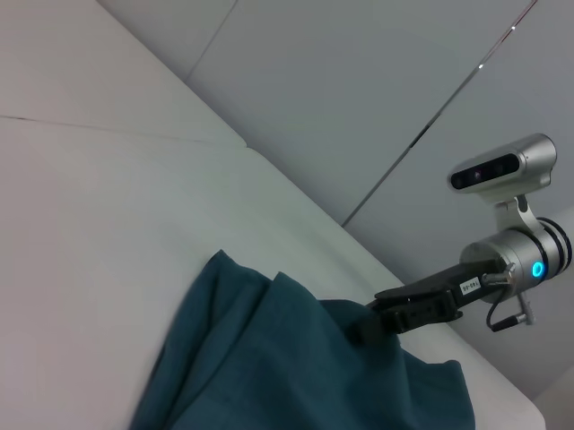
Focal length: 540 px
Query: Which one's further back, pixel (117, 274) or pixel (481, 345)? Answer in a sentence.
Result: Between pixel (117, 274) and pixel (481, 345), the greater distance from the camera belongs to pixel (481, 345).
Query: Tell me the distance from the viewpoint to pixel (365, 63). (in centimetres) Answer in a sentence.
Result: Pixel (365, 63) is at a depth of 85.6 cm.
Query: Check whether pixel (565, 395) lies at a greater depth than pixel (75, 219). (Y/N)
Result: Y
